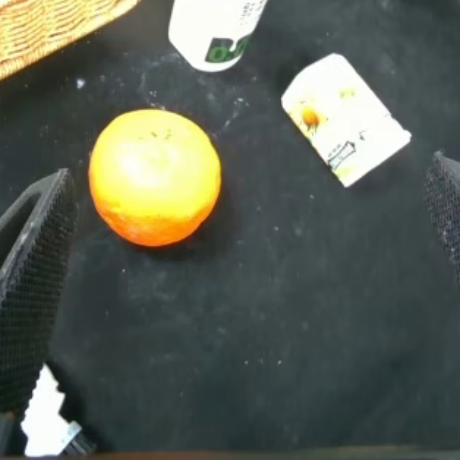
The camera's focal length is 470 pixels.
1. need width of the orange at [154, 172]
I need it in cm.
6.7 centimetres
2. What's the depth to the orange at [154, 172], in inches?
Somewhere near 9.1 inches.
